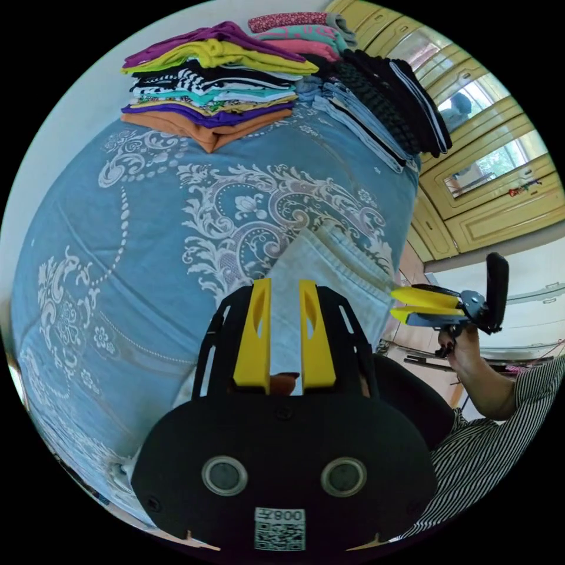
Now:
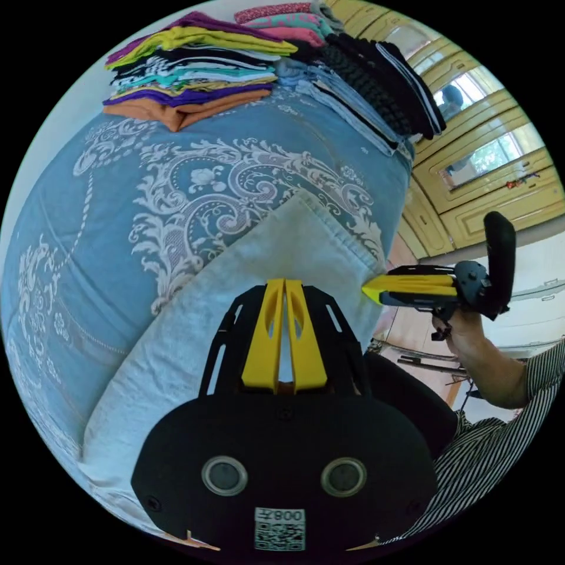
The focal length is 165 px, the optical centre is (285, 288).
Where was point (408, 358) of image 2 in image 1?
[414, 358]
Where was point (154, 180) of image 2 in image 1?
[200, 204]
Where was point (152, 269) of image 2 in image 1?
[210, 289]
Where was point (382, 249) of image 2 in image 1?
[393, 265]
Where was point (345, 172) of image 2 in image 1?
[361, 196]
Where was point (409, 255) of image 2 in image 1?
[416, 259]
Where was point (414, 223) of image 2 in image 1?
[420, 229]
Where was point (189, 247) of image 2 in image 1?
[242, 269]
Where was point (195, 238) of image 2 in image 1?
[246, 262]
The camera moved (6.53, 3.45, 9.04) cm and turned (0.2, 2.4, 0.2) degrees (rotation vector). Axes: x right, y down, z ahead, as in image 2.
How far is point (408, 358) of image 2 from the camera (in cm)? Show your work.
Match in image 1: (414, 358)
Lens distortion: too large to triangulate
Estimated depth ≈ 139.7 cm
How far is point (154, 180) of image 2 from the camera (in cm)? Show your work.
Match in image 1: (200, 204)
Lens distortion: too large to triangulate
Estimated depth ≈ 25.2 cm
